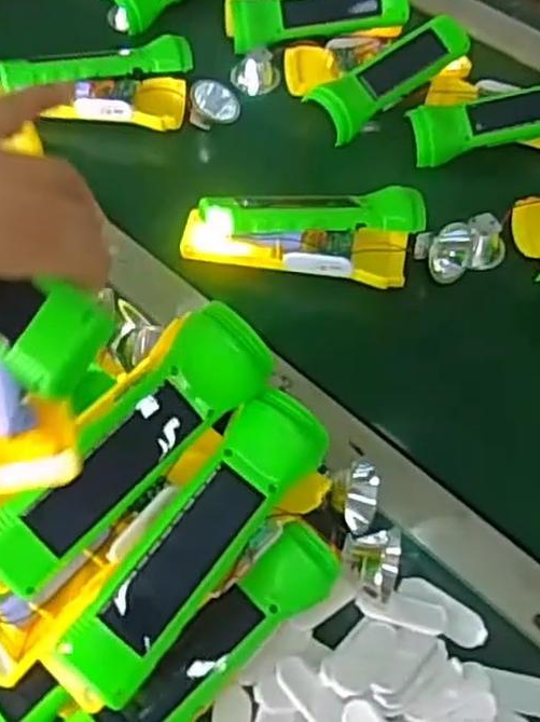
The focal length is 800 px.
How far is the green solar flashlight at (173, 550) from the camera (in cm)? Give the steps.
Edges: (303, 406), (74, 690)
True size ≈ 17.8 cm
Size in the image = √((303 − 74)² + (690 − 406)²) = 365 px
Distance = focal length × true size / size in the image = 800 × 17.8 / 365 = 39.0 cm
